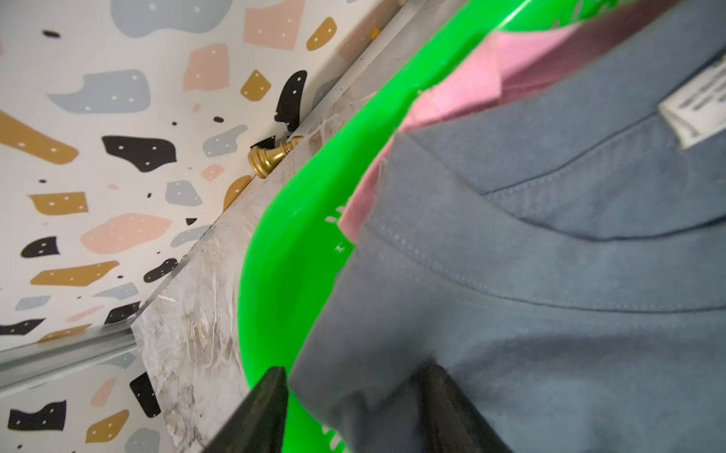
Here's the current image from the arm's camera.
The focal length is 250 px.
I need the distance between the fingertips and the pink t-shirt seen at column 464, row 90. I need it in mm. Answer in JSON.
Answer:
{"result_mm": 101}
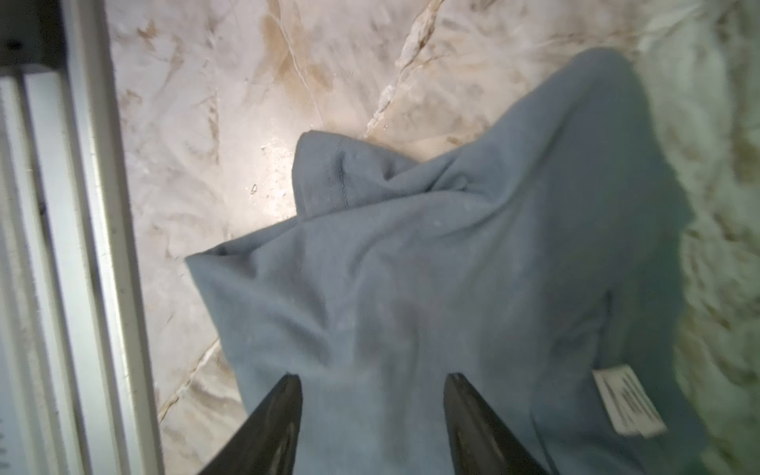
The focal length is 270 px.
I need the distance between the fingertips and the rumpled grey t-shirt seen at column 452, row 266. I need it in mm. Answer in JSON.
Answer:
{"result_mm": 69}
